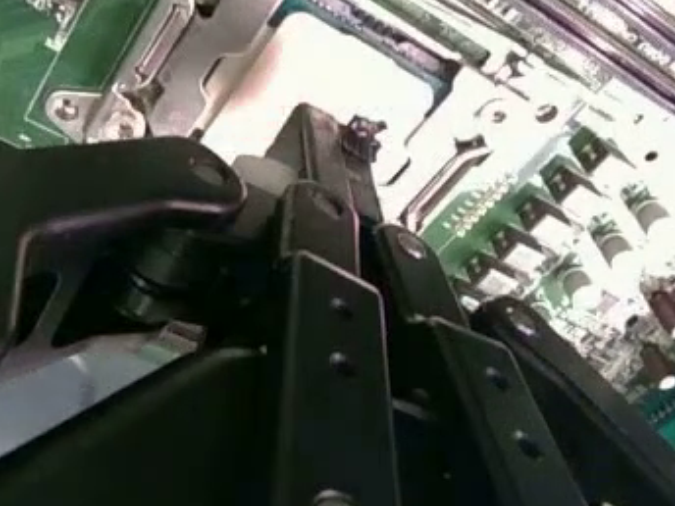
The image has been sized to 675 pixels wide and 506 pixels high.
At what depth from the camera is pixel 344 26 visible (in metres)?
0.159

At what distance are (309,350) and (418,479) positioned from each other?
18 millimetres

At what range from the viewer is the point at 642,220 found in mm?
202

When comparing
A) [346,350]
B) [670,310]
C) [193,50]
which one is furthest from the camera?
[670,310]

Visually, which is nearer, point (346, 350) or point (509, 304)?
point (346, 350)

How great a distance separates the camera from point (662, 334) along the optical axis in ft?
0.781

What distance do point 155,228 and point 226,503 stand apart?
0.041 meters

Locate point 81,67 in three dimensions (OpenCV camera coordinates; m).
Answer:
(-0.055, -0.040, 0.162)

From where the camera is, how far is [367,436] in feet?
0.250

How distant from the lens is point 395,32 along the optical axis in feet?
0.531

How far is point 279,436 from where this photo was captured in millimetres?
71

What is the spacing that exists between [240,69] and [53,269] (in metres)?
0.084

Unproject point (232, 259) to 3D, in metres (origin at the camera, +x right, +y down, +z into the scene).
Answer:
(-0.015, 0.001, 0.109)

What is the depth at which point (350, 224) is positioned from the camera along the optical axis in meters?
0.121

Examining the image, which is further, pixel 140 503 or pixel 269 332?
pixel 269 332

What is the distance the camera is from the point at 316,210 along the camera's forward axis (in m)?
0.119

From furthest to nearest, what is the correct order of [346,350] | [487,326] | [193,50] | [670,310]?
[670,310], [193,50], [487,326], [346,350]

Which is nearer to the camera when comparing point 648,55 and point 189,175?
point 189,175

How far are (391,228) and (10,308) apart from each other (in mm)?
74

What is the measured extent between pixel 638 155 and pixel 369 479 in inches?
5.82

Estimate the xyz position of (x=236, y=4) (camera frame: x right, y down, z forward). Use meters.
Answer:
(-0.020, -0.049, 0.150)

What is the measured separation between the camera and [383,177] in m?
0.181

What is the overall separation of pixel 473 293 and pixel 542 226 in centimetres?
2.6
